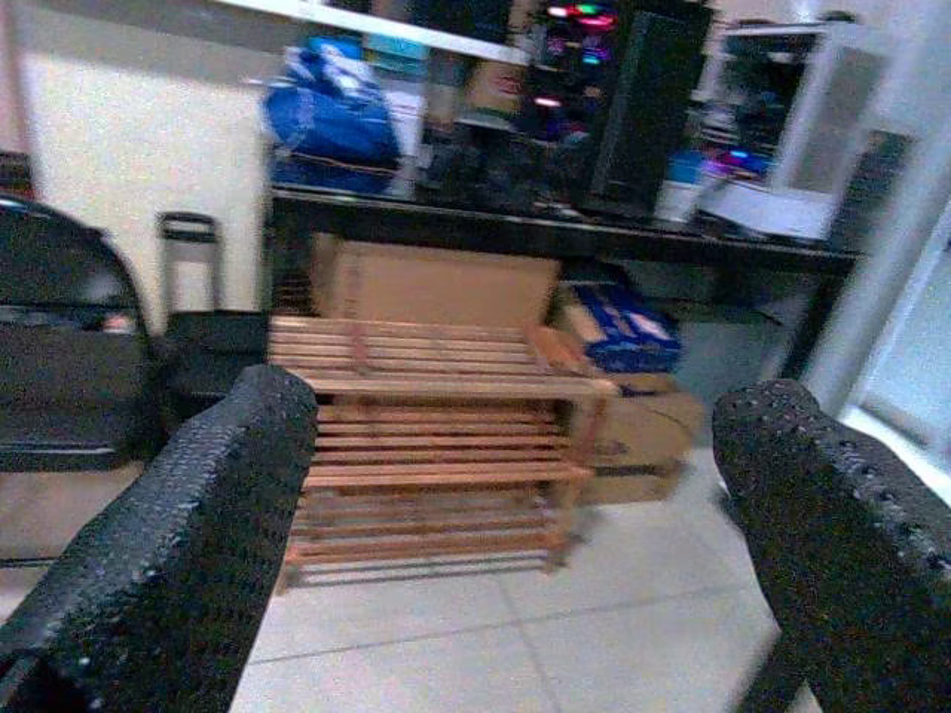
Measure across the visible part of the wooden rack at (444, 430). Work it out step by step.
Actual size ≈ 42.1 cm
Edge pixels: (439, 325), (450, 552)
Size in pixels = sqrt((450 - 439)^2 + (552 - 325)^2) = 227 px
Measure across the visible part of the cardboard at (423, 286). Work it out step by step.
Actual size ≈ 45.0 cm
Edge pixels: (322, 277), (550, 298)
Size in pixels = sqrt((550 - 322)^2 + (298 - 277)^2) = 229 px
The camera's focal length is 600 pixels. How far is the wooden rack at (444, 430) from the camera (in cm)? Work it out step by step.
Distance = focal length * actual size / size in pixels = 600 * 42.1 / 227 = 111.3 cm
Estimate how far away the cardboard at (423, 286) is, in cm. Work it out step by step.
Distance = focal length * actual size / size in pixels = 600 * 45.0 / 229 = 117.9 cm
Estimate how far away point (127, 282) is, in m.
0.761
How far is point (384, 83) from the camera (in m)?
1.400
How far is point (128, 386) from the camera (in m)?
0.918
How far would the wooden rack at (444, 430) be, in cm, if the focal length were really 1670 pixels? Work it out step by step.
Distance = focal length * actual size / size in pixels = 1670 * 42.1 / 227 = 309.7 cm
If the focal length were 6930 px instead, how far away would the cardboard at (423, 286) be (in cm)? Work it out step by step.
Distance = focal length * actual size / size in pixels = 6930 * 45.0 / 229 = 1361.8 cm
